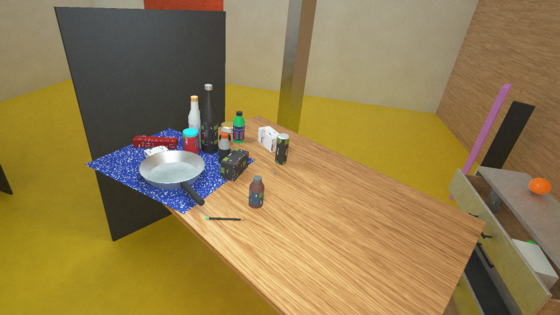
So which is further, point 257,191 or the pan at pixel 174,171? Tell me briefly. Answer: The pan at pixel 174,171 is more distant.
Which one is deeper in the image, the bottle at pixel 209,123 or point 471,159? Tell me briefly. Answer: Point 471,159 is the more distant one.
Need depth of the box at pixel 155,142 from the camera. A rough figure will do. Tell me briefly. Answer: Roughly 1.3 metres.
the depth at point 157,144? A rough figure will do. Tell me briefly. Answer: Approximately 1.3 metres.
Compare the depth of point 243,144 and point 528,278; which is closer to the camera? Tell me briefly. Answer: It looks like point 528,278 is nearer.
